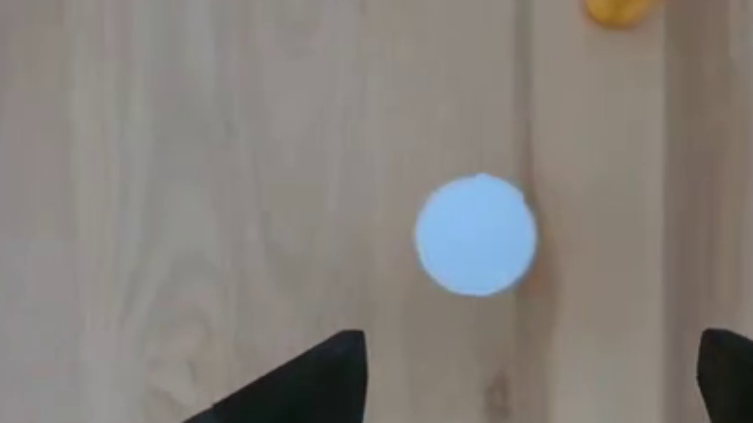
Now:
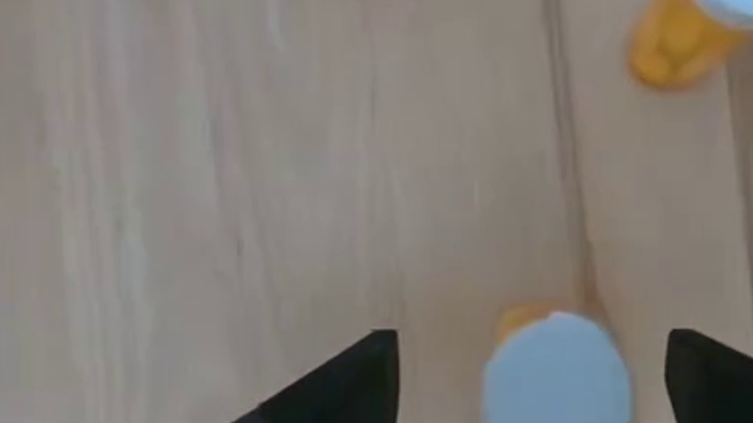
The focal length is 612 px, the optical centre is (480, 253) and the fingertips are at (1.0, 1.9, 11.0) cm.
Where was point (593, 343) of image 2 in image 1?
[510, 198]
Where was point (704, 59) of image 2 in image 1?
[644, 1]
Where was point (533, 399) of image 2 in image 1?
[458, 236]
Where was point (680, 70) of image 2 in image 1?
[622, 10]
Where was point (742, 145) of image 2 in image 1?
[671, 84]
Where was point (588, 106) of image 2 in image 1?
[543, 35]
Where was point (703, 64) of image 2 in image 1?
[642, 6]
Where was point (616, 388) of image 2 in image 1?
[524, 233]
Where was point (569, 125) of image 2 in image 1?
[524, 50]
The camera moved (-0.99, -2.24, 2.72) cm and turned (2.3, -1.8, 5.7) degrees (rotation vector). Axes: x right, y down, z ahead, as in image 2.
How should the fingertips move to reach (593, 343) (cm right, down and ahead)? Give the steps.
Same point in image 1: (510, 198)
Lens distortion: small
Corrected for the turn = (510, 198) rotated by (-2.3, 1.8, -5.7) degrees = (525, 219)
Disparity in y = 219 − 343 = -124 px
Pixels from centre = 219 − 253 = -34 px
Depth = (focal length × move down − pixels from centre × move ahead) ÷ disparity = (612 × (-2.24) − (-34) × 2.72) ÷ (-124) = (-1370.88 − (-92.48)) ÷ (-124) = -1278.4 ÷ (-124) = 10.3 cm
Right of the camera = (x − centre x) × depth ÷ focal length = (593 − 480) × 10.3 ÷ 612 = 1.9 cm
Down from the camera = (y − centre y) × depth ÷ focal length = (343 − 253) × 10.3 ÷ 612 = 1.5 cm
From the fingertips = (right, down, depth) − fingertips = (1.9, 1.5, 10.3) − (1.0, 1.9, 11.0) = (0.9, -0.4, -0.7) cm
Between the fingers? yes
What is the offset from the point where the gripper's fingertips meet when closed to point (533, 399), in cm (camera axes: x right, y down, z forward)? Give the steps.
Same point in image 1: (458, 236)
Lens distortion: small
Corrected for the turn = (458, 236) rotated by (-2.3, 1.8, -5.7) degrees = (477, 262)
Disparity in y = 262 − 399 = -137 px
Pixels from centre = 262 − 253 = 9 px
Depth = (focal length × move down − pixels from centre × move ahead) ÷ disparity = (612 × (-2.24) − 9 × 2.72) ÷ (-137) = (-1370.88 − 24.48) ÷ (-137) = -1395.36 ÷ (-137) = 10.2 cm
Right of the camera = (x − centre x) × depth ÷ focal length = (533 − 480) × 10.2 ÷ 612 = 0.9 cm
Down from the camera = (y − centre y) × depth ÷ focal length = (399 − 253) × 10.2 ÷ 612 = 2.4 cm
From the fingertips = (right, down, depth) − fingertips = (0.9, 2.4, 10.2) − (1.0, 1.9, 11.0) = (-0.1, 0.5, -0.8) cm
Between the fingers? yes
